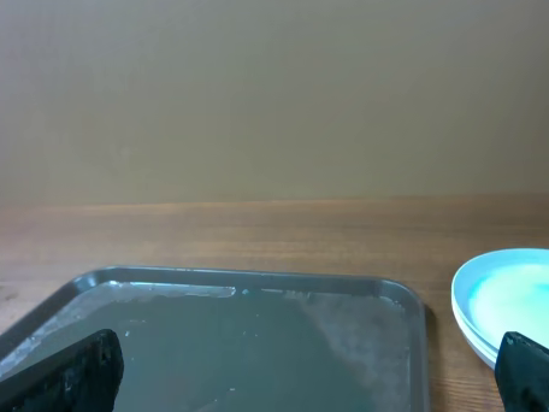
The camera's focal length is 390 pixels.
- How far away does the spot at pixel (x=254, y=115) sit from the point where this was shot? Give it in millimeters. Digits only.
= 603
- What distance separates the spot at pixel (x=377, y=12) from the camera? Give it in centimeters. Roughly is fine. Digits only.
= 49
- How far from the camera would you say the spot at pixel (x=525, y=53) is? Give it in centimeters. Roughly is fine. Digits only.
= 47
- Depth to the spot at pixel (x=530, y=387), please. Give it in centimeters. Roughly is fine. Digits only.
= 8
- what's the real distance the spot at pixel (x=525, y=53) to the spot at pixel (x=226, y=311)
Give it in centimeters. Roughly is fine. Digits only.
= 48
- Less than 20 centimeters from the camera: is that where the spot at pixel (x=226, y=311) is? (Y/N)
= N
